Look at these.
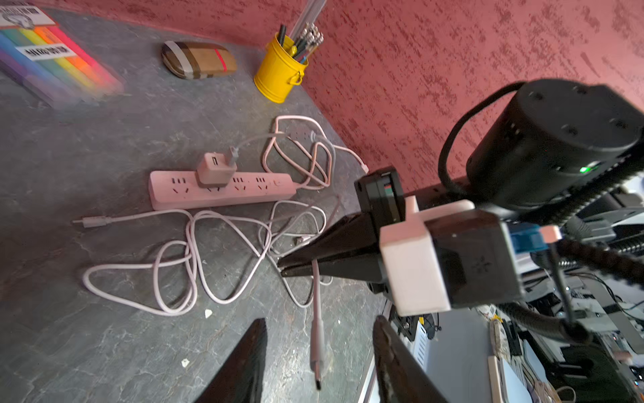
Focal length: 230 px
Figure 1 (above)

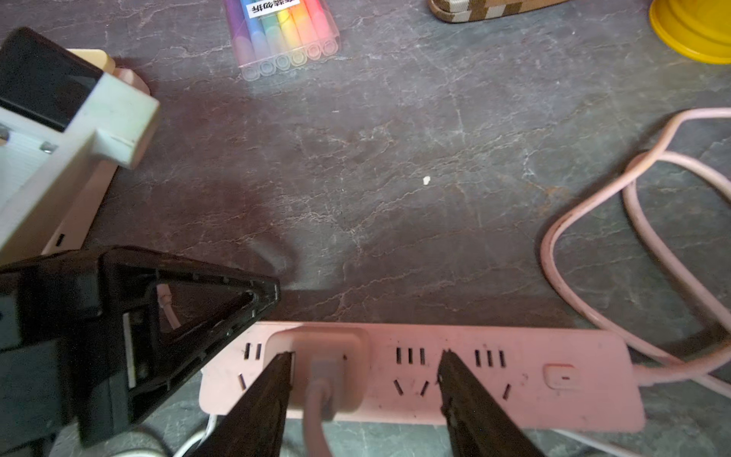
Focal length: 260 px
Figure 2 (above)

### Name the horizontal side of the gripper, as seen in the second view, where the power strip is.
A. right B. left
A

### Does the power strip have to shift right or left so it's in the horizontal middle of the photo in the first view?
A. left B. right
B

